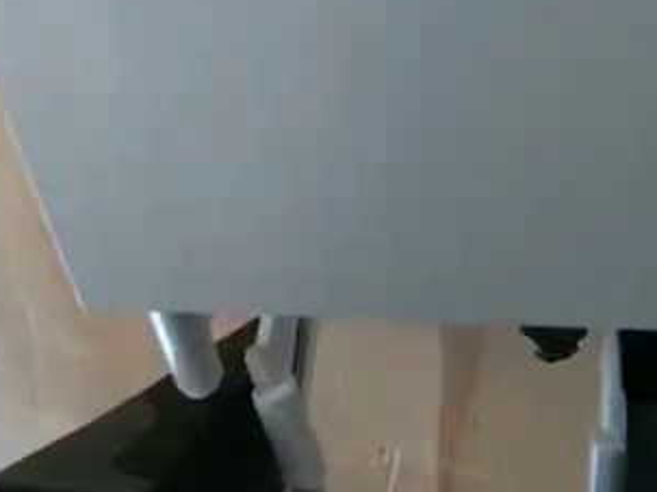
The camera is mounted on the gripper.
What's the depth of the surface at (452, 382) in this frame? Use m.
0.125 meters.
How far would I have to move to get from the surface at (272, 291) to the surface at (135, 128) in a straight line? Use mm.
19 millimeters
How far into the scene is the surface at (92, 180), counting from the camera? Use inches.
The depth is 2.6 inches.
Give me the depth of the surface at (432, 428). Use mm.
Roughly 132 millimeters from the viewpoint.
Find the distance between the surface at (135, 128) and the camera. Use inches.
2.5 inches from the camera.
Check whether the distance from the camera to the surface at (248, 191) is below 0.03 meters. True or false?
false
